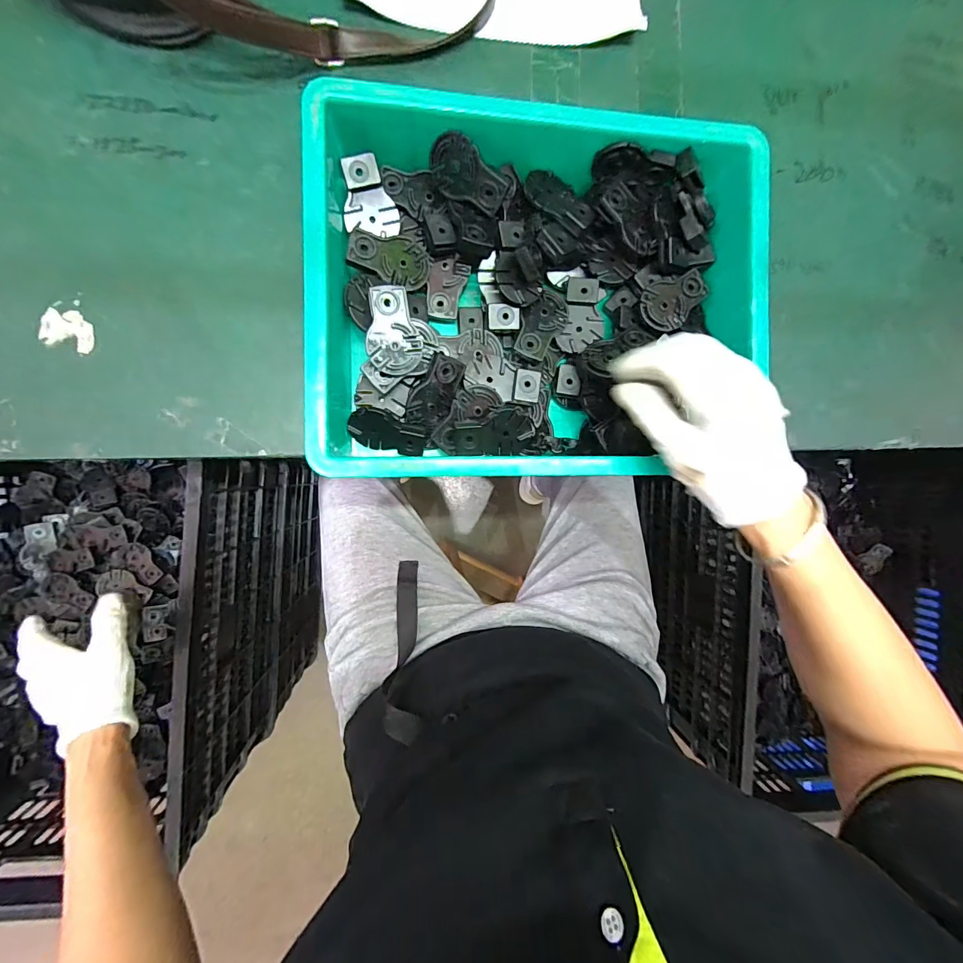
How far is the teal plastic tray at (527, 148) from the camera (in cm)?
33.9
